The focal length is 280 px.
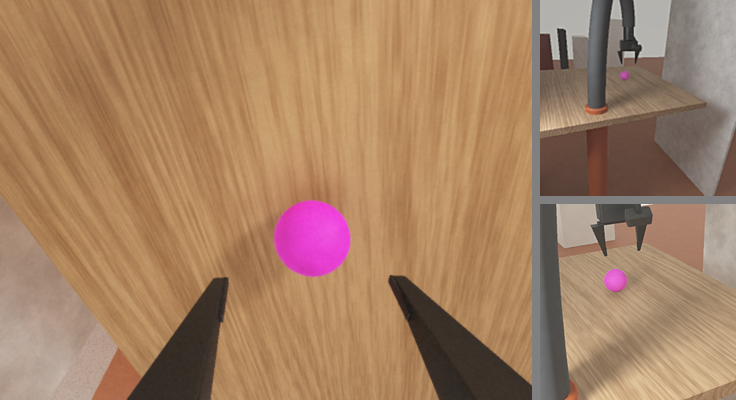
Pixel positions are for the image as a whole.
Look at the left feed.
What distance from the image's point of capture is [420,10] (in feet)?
0.537

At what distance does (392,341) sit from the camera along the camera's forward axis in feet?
1.047

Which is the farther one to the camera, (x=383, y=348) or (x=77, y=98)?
(x=383, y=348)

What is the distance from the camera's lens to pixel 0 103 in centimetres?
20.3

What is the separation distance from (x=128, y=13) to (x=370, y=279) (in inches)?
11.12

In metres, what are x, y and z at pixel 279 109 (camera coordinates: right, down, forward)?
(0.010, -0.063, 0.195)

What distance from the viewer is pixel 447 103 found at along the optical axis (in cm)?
18.9

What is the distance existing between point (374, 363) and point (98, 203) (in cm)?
35.0

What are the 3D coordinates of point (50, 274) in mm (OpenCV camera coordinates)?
(-420, 145, 552)

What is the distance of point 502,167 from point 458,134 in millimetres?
46

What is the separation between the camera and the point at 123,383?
1972 mm

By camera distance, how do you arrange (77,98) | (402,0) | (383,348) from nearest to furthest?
1. (402,0)
2. (77,98)
3. (383,348)

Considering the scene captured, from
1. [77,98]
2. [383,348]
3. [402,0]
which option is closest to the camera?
[402,0]

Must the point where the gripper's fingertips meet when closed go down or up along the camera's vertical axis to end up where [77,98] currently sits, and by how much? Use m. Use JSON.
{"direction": "up", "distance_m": 0.106}

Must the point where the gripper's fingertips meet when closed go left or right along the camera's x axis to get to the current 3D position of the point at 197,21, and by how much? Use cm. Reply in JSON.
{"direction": "left", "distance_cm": 6.0}

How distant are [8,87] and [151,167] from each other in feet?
0.347

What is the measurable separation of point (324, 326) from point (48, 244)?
291mm

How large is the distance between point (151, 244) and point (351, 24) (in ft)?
0.768

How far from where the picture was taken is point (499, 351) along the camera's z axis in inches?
12.58

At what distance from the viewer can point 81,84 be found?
0.635 ft

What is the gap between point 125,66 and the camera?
0.611 feet

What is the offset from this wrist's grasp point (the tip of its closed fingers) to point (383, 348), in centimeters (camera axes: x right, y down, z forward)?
(11.7, 13.6, 20.0)

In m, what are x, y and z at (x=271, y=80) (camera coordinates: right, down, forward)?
(0.004, -0.078, 0.187)

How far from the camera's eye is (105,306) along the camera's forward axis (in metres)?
0.311

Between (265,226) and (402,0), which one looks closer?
(402,0)

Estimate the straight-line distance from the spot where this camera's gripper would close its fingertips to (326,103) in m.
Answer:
0.122
